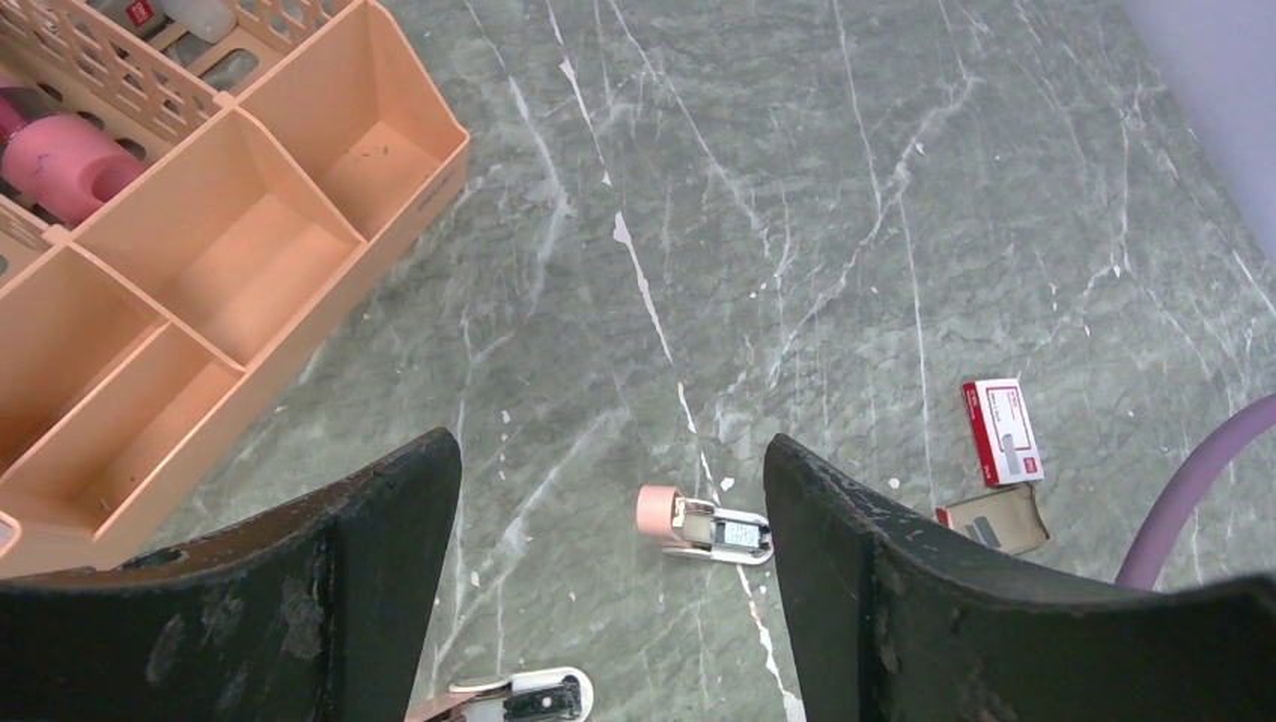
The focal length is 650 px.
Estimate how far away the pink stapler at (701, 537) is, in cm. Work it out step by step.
Physical size ≈ 2.9 cm
Endpoints: (695, 557), (712, 504)
Apparent size = √((712 - 695)² + (557 - 504)²) = 56 px
Distance = focal length · physical size / apparent size = 650 · 2.9 / 56 = 33.7 cm
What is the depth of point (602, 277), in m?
0.386
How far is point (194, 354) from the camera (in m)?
0.282
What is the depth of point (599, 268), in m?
0.388
